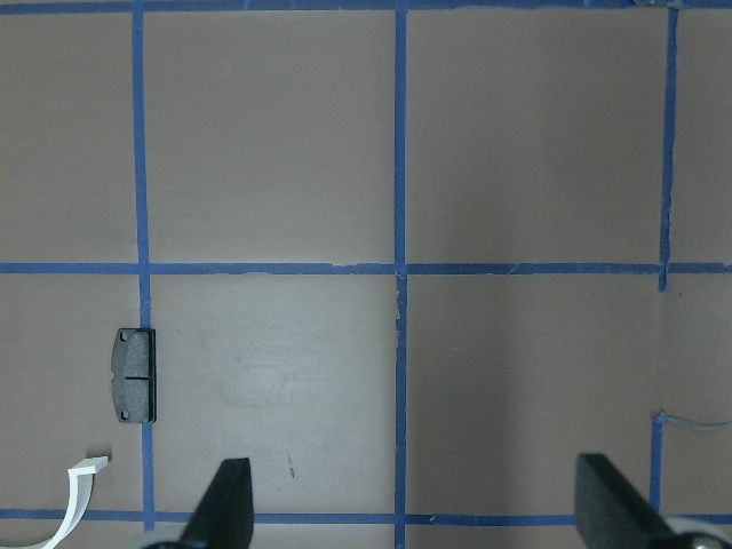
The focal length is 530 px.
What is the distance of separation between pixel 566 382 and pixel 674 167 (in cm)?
22.0

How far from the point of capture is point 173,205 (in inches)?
19.37

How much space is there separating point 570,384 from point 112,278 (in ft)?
1.44

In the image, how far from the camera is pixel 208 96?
1.593ft

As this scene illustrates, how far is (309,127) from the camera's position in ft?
1.59

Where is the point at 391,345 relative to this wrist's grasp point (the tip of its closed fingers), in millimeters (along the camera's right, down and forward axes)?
(9, 7, 336)

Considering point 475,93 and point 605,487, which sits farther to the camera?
point 475,93

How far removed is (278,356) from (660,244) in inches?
14.50

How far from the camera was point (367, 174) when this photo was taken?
1.599ft

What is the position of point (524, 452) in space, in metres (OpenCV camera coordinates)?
(0.147, 0.166, 0.501)

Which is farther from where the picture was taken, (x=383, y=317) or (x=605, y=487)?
(x=383, y=317)

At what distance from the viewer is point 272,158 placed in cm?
48.8

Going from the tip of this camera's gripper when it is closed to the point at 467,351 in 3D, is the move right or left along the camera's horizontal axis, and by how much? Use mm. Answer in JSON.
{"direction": "right", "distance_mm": 79}

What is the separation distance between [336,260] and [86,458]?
30.7 centimetres

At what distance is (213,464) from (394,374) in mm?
193

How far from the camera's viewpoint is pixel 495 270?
1.611 feet

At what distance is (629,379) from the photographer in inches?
19.49

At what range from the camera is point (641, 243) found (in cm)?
48.7

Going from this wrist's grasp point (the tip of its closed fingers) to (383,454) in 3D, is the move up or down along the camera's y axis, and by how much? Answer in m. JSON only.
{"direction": "down", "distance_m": 0.111}

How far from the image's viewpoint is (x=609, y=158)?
0.48m

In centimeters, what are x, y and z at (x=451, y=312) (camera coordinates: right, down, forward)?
(7.7, 3.4, 49.4)

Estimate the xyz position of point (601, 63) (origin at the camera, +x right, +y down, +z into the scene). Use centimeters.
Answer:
(20.9, -19.2, 47.8)

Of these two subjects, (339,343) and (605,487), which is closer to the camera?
(605,487)

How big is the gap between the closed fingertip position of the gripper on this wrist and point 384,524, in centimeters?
39.0

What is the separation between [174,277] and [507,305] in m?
0.31
